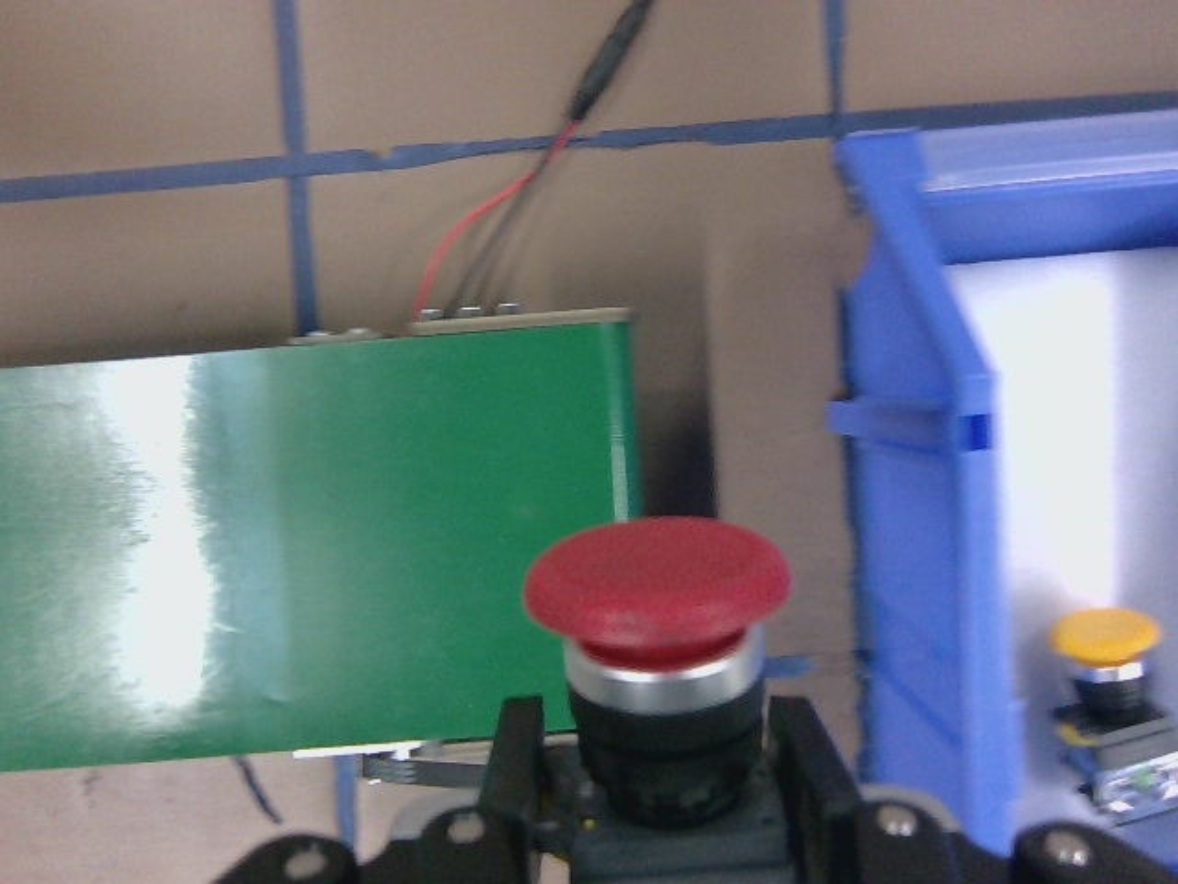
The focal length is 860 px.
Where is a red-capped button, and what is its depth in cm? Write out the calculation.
Pixel: (656, 593)
Endpoints: (525, 593), (786, 593)
Size in the image = 786 - 525 = 261 px
Real size: about 4.0 cm
Distance = focal length * real size / size in the image = 860 * 4.0 / 261 = 13.2 cm
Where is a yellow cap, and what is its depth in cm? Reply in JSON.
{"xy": [1097, 636], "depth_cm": 34.1}
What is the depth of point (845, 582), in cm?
38.8
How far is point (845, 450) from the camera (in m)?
0.384
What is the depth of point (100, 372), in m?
0.313
